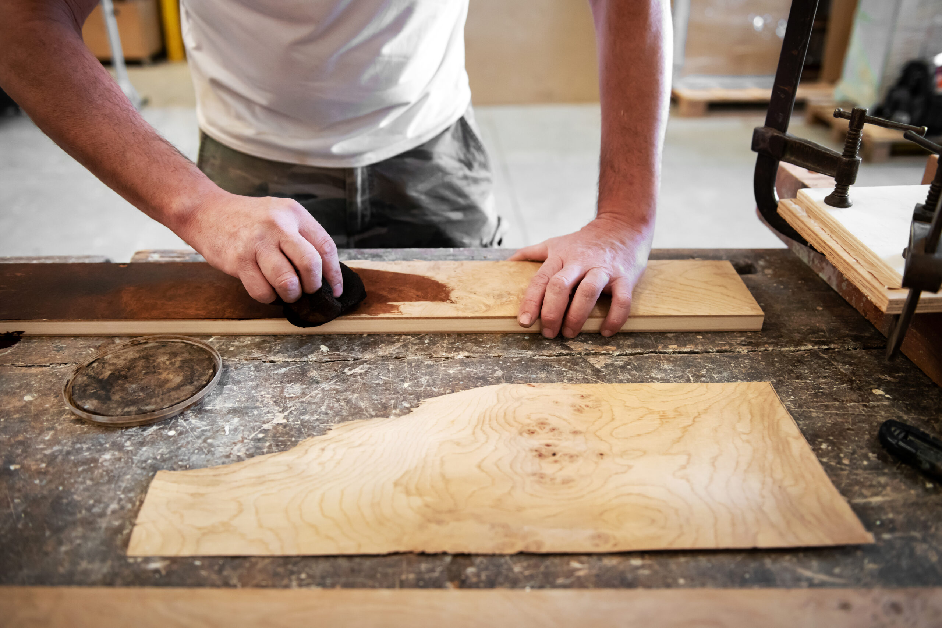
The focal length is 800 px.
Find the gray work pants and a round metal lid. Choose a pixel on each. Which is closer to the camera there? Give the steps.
Gray work pants: pixel (382, 192), depth: about 92.0 cm
Round metal lid: pixel (143, 380), depth: about 62.4 cm
Comparison: 62.4 < 92.0
Closer: round metal lid
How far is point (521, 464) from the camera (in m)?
0.551
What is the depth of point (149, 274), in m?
0.744
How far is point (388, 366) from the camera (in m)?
0.656
